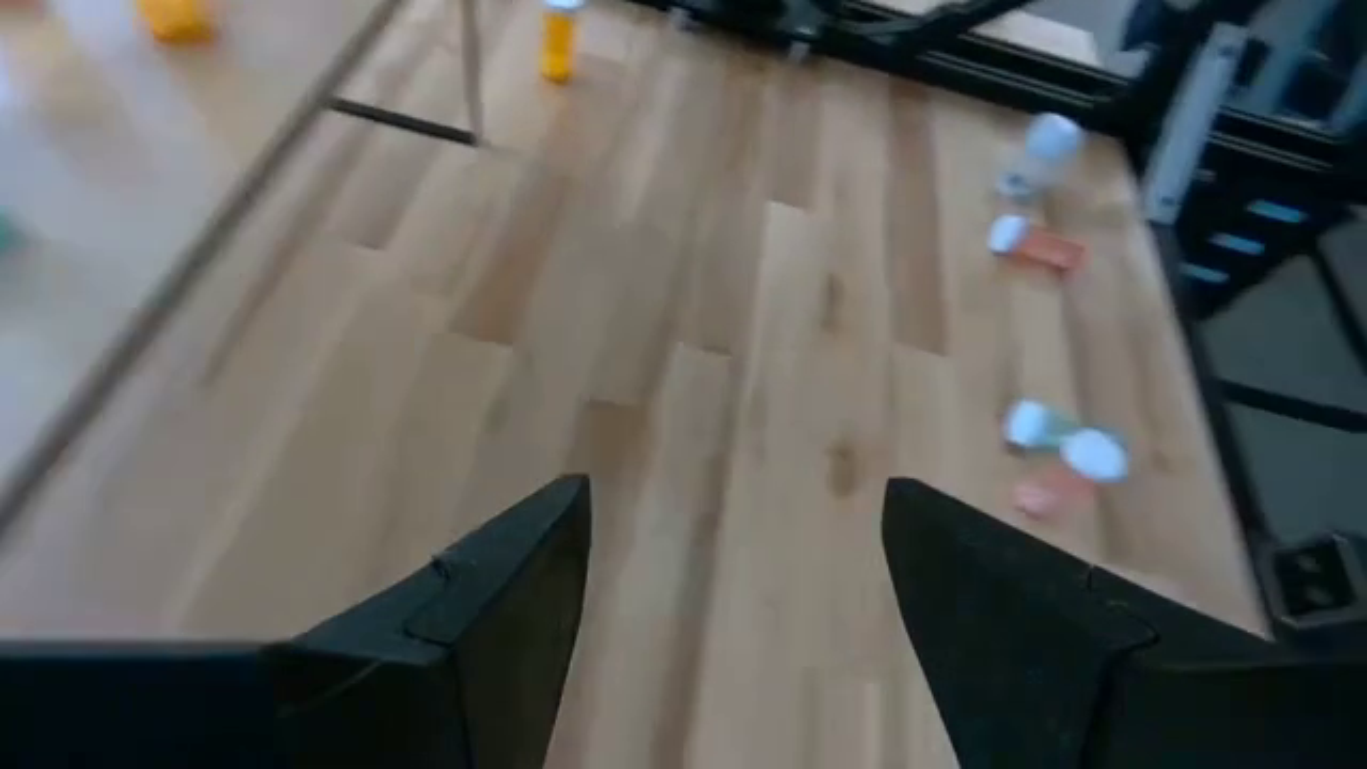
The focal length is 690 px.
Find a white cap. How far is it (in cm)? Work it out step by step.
Position in the image: (1094, 451)
Edges: (1062, 456), (1126, 456)
Apparent span = 1126 - 1062 = 64 px
Actual span ~ 3.2 cm
Depth = focal length * actual span / apparent span = 690 * 3.2 / 64 = 34.5 cm
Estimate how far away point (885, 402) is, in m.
0.418
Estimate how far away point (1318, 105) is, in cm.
129.0
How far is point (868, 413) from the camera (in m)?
0.411
